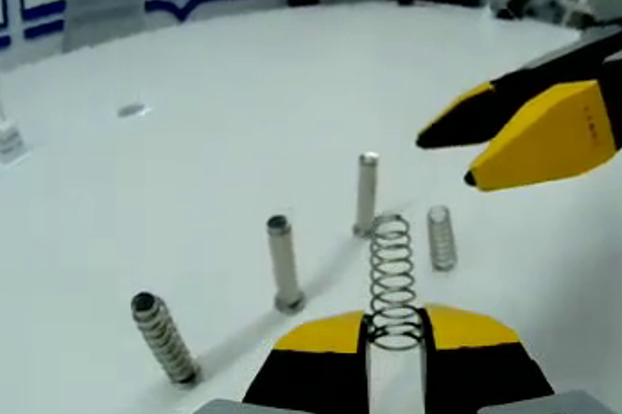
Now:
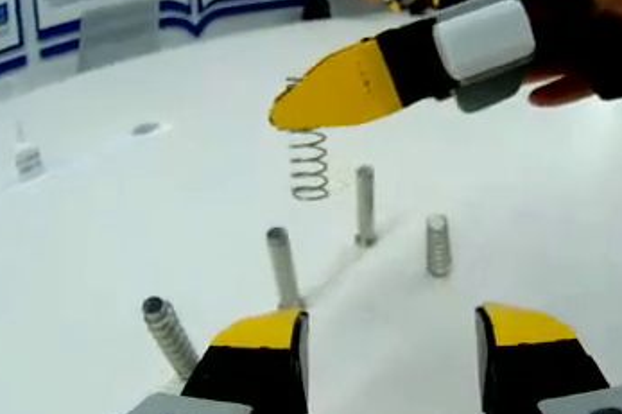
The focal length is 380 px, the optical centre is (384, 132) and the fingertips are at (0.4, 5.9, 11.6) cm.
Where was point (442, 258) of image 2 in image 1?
[445, 251]
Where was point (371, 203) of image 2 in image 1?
[374, 193]
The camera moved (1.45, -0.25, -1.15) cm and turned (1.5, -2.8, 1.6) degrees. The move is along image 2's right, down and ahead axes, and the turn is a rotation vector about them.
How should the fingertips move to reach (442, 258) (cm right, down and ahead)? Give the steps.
Same point in image 1: (445, 251)
Lens distortion: small
Corrected for the turn = (445, 251) rotated by (-1.5, 2.8, -1.6) degrees = (468, 261)
Disparity in x = 468 - 442 = 26 px
Pixels from centre = 468 - 384 = 84 px
Depth = (focal length × move right - pixels from centre × move ahead) / disparity = (380 × 1.45 - 84 × (-1.15)) / 26 = (551 - (-96.6)) / 26 = 647.6 / 26 = 24.9 cm
Right of the camera ≈ 4.0 cm
Down from the camera ≈ 8.6 cm
Offset = (right, down, depth) - fingertips = (4.0, 8.6, 24.9) - (0.4, 5.9, 11.6) = (3.6, 2.7, 13.3) cm
Would the fingertips close on that exact spot? no
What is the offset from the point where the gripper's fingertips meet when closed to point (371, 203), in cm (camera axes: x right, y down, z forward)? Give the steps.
Same point in image 1: (374, 193)
Lens distortion: small
Corrected for the turn = (374, 193) rotated by (-1.5, 2.8, -1.6) degrees = (394, 203)
Disparity in x = 394 - 371 = 23 px
Pixels from centre = 394 - 384 = 10 px
Depth = (focal length × move right - pixels from centre × move ahead) / disparity = (380 × 1.45 - 10 × (-1.15)) / 23 = (551 - (-11.5)) / 23 = 562.5 / 23 = 24.5 cm
Right of the camera = (x - centre x) × depth / focal length = (371 - 384) × 24.5 / 380 = -0.8 cm
Down from the camera = (y - centre y) × depth / focal length = (203 - 132) × 24.5 / 380 = 4.6 cm
Offset = (right, down, depth) - fingertips = (-0.8, 4.6, 24.5) - (0.4, 5.9, 11.6) = (-1.2, -1.3, 12.9) cm
Would the fingertips close on that exact spot? no
